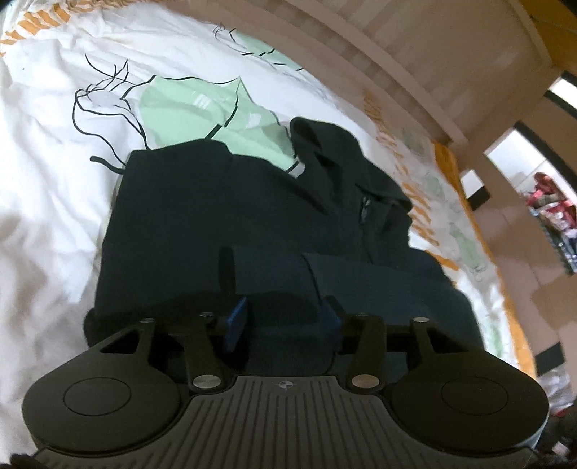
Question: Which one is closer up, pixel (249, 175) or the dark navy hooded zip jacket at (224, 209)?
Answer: the dark navy hooded zip jacket at (224, 209)

